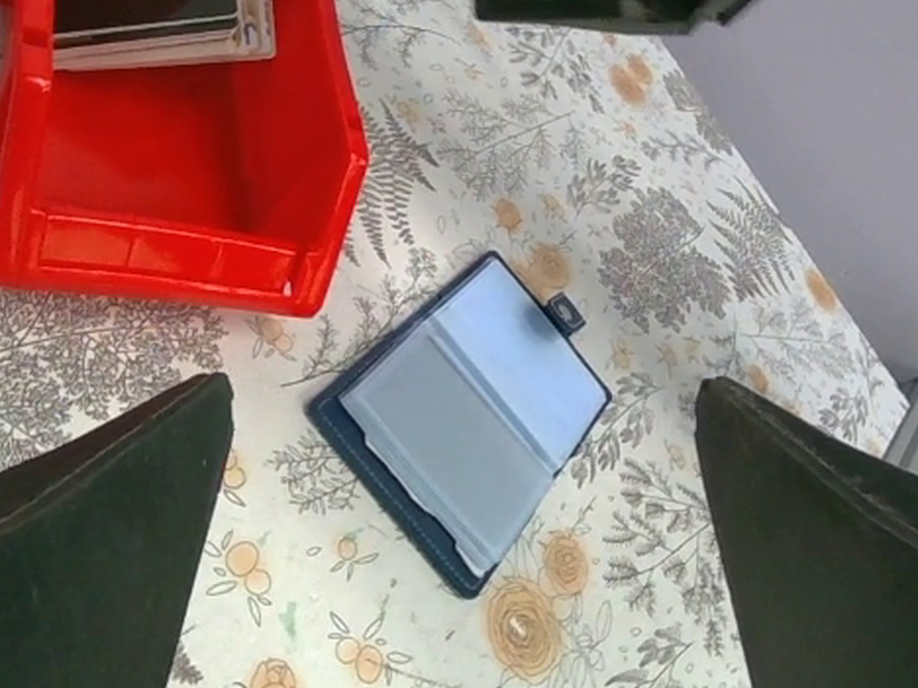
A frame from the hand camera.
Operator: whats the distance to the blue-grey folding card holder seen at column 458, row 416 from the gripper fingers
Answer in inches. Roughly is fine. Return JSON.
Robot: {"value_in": 9}
